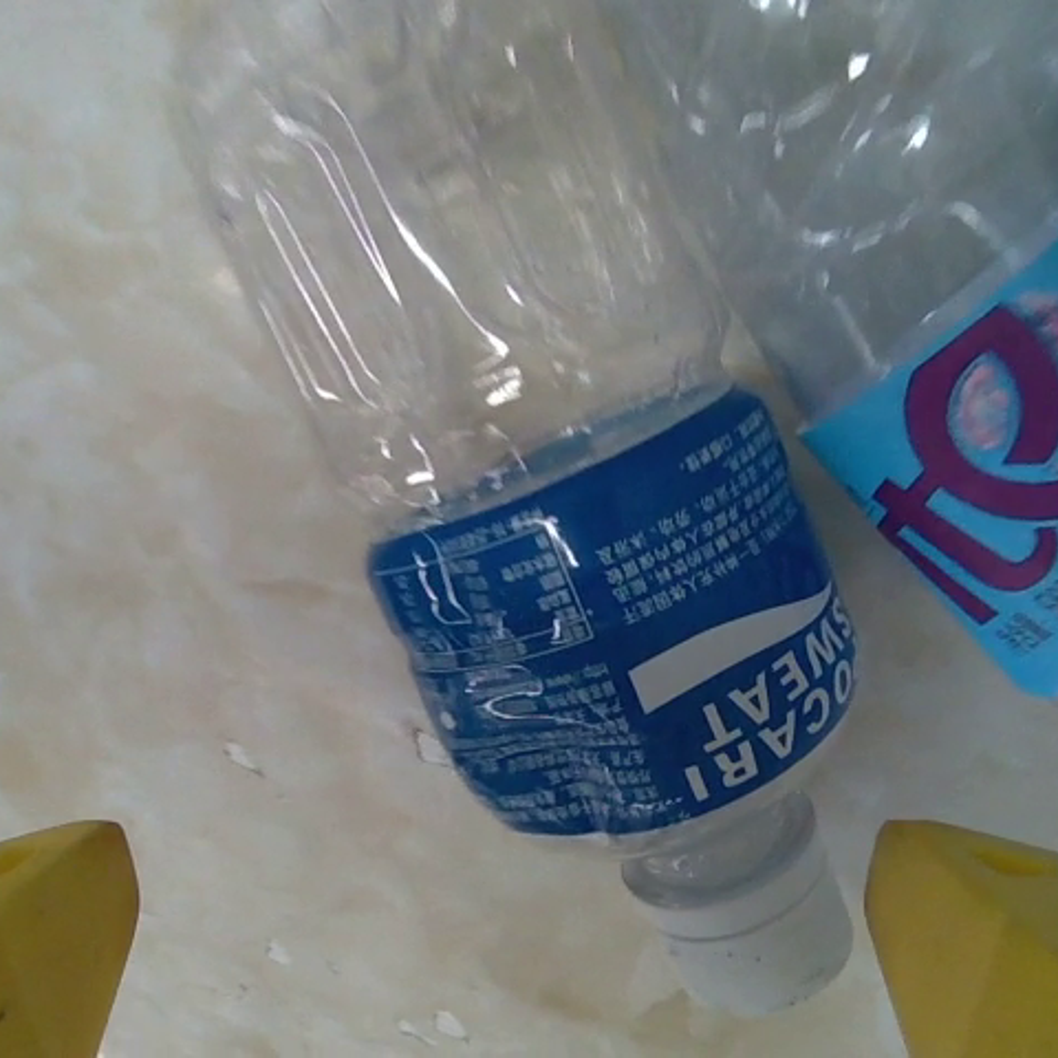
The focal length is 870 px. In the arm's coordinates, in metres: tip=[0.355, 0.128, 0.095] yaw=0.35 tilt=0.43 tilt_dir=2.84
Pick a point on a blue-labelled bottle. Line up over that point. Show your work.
Blue-labelled bottle: at (607, 662)
Going straight down, the gripper lands at: (559, 773)
Error right in the image ≈ 0.007 m
Error up in the image ≈ 0.017 m
Image right, in the arm's axes = (cos(yaw), sin(yaw)) = (cos(0.35), sin(0.35)) = (0.939, 0.343)
Image up, in the arm's axes = (-sin(yaw), cos(yaw)) = (-0.343, 0.939)
Move = error right · image right + error up · image up = 0.007 · (0.939, 0.343) + 0.017 · (-0.343, 0.939) = (0.001, 0.018) m
Goal = tip + move = (0.355, 0.128) + (0.001, 0.018) = (0.356, 0.146) m
Length of the move = √(0.001² + 0.018²) = 0.018 m
Lined up already (within 0.02 m)? 0.018 < 0.02, so yes
